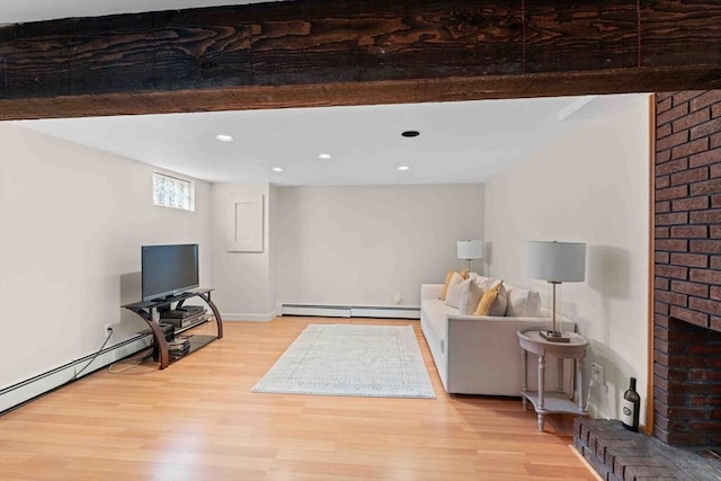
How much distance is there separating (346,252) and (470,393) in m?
3.14

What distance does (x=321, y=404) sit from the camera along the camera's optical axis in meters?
2.62

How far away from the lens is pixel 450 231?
527 cm

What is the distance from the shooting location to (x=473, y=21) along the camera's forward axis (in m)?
1.00

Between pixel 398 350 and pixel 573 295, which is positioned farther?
pixel 398 350

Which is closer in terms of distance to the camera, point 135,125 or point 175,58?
point 175,58

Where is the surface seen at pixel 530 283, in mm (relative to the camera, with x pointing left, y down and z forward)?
(-1828, 462, 3516)

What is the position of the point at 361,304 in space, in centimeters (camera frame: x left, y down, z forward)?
(-1, 106, 540)

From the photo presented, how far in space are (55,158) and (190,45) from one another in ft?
9.05

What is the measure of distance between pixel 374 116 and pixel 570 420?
8.75 feet

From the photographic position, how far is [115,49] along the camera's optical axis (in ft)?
3.69

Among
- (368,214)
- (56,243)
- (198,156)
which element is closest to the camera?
(56,243)

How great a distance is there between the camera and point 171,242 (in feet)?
14.2

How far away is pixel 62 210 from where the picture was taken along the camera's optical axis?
2920mm

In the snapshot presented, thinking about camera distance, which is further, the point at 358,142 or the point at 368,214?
the point at 368,214

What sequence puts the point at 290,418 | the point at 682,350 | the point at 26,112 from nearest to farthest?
1. the point at 26,112
2. the point at 682,350
3. the point at 290,418

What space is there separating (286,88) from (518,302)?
2.64 meters

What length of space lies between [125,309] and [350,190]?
3421 millimetres

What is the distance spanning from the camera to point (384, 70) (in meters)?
1.01

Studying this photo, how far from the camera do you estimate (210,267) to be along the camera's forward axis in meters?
5.24

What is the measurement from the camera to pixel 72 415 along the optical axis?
8.10 feet

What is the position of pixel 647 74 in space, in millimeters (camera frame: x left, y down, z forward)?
(-857, -495, 975)

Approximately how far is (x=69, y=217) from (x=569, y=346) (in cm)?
427
